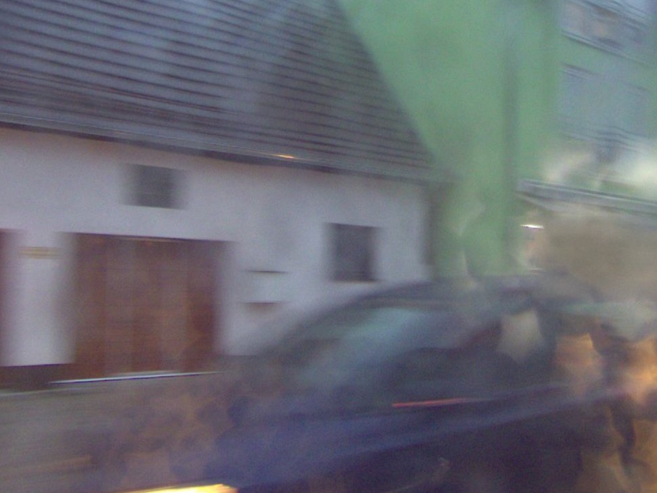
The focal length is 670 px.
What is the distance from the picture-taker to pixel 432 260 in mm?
13607

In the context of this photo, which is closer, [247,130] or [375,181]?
[247,130]

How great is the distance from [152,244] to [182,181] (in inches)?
40.8

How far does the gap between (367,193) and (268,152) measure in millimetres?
2134

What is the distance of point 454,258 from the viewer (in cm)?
1315

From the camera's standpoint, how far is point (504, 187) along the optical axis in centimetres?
1277

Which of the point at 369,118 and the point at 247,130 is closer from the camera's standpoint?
the point at 247,130

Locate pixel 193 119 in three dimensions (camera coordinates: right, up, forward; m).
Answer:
(-2.09, 1.90, 10.74)

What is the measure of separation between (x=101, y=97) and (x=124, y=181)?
1.18m

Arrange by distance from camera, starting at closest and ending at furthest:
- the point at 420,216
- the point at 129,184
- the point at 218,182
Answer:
the point at 129,184, the point at 218,182, the point at 420,216

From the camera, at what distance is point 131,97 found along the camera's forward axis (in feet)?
34.2

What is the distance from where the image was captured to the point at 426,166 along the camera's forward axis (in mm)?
13080

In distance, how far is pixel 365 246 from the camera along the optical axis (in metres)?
12.8

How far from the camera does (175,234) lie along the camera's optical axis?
10757 millimetres

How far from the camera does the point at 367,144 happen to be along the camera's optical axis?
12.7 m

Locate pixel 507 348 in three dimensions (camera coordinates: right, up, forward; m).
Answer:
(0.96, -0.53, 3.53)

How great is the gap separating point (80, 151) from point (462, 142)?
702 cm

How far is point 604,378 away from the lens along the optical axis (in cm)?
339

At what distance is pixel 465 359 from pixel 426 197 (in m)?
10.4

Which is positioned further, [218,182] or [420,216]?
[420,216]

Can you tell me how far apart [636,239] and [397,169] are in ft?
20.6

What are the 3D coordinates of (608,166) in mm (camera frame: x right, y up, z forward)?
(6063, 1654, 14169)

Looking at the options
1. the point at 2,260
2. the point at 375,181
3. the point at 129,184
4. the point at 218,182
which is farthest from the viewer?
the point at 375,181
